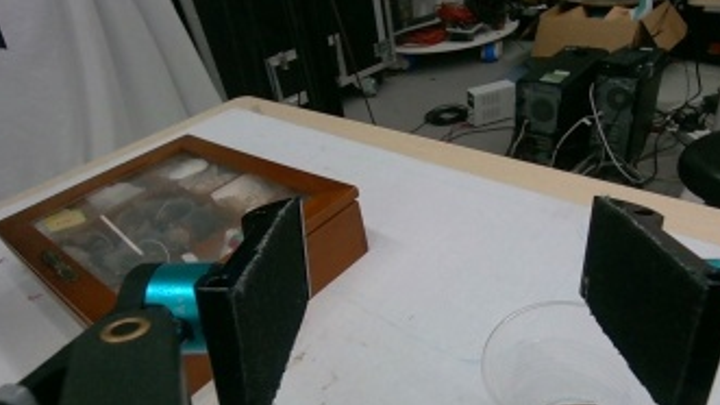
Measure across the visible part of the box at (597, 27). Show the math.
True span ≈ 66.9 cm
Endpoints: (539, 31), (684, 23)
Apparent span = √((684 - 539)² + (31 - 23)²) = 145 px
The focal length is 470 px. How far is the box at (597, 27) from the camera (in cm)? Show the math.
Depth = focal length × true span / apparent span = 470 × 66.9 / 145 = 216.8 cm
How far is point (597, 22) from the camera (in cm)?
222.8
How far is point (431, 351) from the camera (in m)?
0.317
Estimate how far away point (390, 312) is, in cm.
34.9
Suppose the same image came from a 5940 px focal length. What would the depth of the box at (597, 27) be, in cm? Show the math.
Depth = focal length × true span / apparent span = 5940 × 66.9 / 145 = 2740.6 cm
